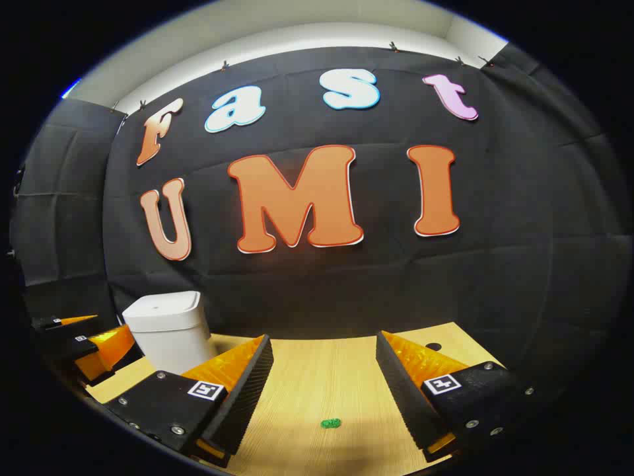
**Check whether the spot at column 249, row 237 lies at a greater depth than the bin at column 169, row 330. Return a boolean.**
true

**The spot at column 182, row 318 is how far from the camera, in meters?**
The spot at column 182, row 318 sits about 0.354 m away.

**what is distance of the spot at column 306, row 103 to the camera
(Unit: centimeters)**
Maybe 50.2 cm.

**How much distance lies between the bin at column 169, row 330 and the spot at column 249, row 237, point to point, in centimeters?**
That's roughly 34.6 cm.

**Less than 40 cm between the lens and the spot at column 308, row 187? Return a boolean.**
false

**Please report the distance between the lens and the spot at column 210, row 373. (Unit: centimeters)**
Maybe 7.9 cm.

